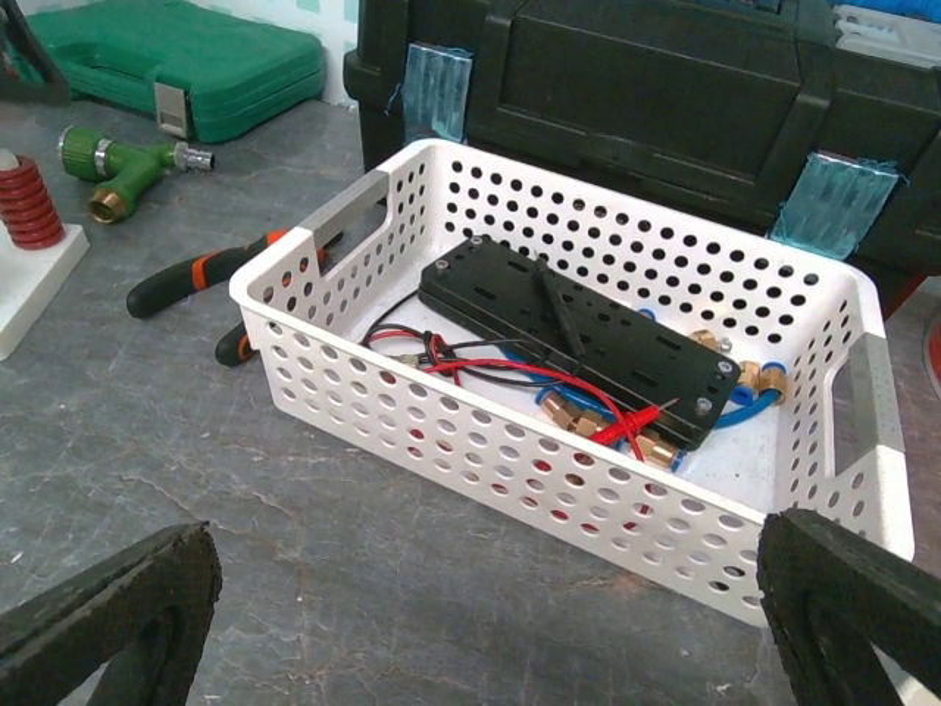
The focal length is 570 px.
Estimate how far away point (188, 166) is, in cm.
47.6
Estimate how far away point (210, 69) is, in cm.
50.4
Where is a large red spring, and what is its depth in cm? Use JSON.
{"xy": [27, 212], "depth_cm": 34.7}
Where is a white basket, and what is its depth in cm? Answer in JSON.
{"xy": [802, 309], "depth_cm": 34.9}
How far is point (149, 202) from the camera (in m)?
0.44
